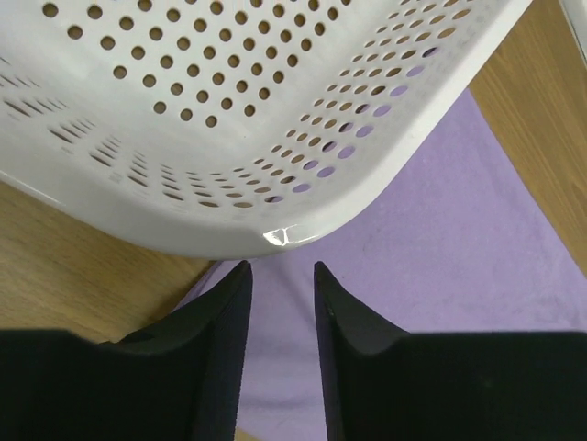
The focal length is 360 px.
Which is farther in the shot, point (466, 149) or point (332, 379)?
point (466, 149)

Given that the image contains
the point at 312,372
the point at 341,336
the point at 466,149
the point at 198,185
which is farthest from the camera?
the point at 466,149

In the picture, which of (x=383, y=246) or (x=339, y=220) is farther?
(x=383, y=246)

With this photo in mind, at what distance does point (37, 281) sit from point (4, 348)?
16.0cm

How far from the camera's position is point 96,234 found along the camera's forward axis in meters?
0.170

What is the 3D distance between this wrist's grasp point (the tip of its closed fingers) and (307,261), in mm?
73

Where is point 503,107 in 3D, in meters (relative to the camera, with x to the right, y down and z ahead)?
(0.157, -0.088, 0.269)

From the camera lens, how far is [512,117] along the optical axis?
10.81 inches

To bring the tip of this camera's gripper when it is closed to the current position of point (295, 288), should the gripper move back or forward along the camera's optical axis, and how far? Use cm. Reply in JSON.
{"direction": "forward", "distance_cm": 7.1}

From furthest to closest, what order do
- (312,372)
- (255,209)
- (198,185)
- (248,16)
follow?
1. (312,372)
2. (248,16)
3. (198,185)
4. (255,209)

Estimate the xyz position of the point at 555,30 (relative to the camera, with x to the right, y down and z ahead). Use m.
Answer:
(0.203, -0.151, 0.278)

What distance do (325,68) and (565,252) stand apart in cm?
30.0

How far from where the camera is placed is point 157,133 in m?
0.168

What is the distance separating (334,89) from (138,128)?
97 mm

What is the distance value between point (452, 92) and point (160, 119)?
127 mm

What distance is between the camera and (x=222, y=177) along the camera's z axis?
0.161 meters

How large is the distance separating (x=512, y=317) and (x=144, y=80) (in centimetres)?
34.1

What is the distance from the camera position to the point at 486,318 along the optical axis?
0.305 metres

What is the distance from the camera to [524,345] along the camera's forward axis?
0.033 meters

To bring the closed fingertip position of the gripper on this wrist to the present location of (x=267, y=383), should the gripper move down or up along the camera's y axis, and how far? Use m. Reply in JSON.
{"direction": "down", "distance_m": 0.081}

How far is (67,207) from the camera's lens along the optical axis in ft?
0.287

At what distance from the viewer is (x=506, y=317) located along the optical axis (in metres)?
0.316

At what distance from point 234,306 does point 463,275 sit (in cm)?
22.6

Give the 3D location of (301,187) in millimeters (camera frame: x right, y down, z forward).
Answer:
(2, -14, 134)

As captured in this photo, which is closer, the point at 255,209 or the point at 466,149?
the point at 255,209

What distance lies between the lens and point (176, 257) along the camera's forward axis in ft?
0.614

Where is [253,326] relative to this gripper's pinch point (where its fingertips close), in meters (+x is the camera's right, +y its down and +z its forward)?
(-0.019, 0.042, 0.064)
